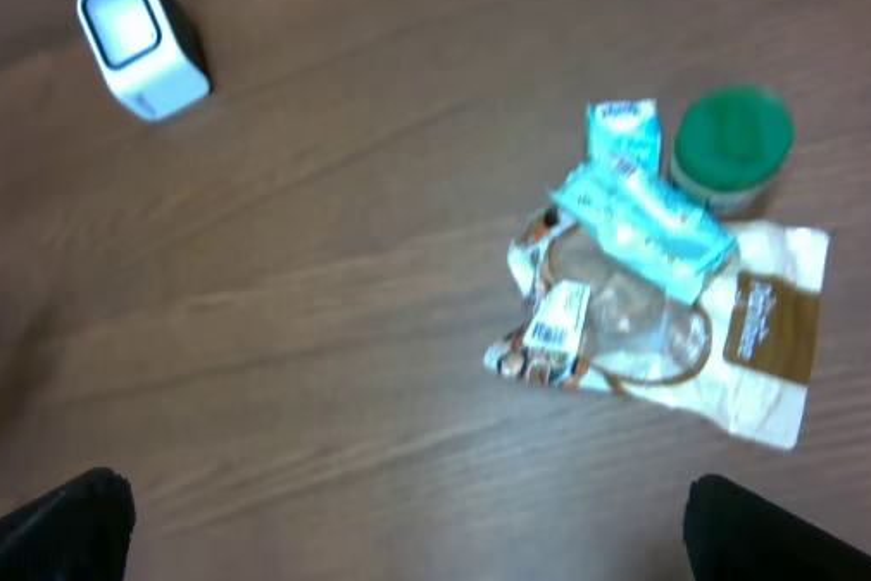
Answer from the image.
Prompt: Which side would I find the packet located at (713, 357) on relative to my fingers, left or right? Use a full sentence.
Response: The packet located at (713, 357) is positioned to the gripper's right.

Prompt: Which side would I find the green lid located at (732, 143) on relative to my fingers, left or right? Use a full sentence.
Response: The green lid located at (732, 143) is positioned to the gripper's right.

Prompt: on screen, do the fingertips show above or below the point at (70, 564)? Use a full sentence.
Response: The fingertips appear above the point at (70, 564) in the image.

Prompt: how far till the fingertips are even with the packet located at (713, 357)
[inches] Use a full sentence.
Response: The forward distance from the fingertips along the gripper's axis to the packet located at (713, 357) is 10.1 inches.

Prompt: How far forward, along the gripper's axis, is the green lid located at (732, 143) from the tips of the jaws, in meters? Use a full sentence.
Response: The remaining forward travel before the fingers are even with the green lid located at (732, 143) is 0.287 meters.

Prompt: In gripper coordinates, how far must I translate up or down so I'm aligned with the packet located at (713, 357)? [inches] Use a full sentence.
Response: The gripper's vertical error to the packet located at (713, 357), expressed in its own frame, is 4.9 inches down.

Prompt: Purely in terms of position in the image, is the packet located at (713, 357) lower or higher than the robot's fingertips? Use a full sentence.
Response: In the image, the packet located at (713, 357) appears higher than the robot's fingertips.

